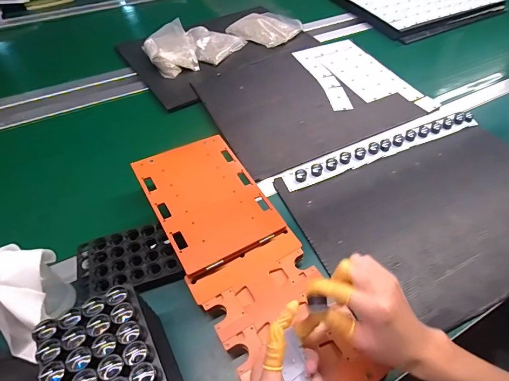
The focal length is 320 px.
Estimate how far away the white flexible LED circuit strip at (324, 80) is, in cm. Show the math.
Edges: (335, 42), (335, 111)
Actual size ~ 17.5 cm
Size in pixels = 111 - 42 = 69 px
Depth = focal length * actual size / size in pixels = 320 * 17.5 / 69 = 81.2 cm
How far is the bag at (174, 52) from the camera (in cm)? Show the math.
Edges: (169, 22), (195, 71)
Actual size ~ 14.2 cm
Size in pixels = sqrt((195 - 169)**2 + (71 - 22)**2) = 55 px
Depth = focal length * actual size / size in pixels = 320 * 14.2 / 55 = 82.6 cm
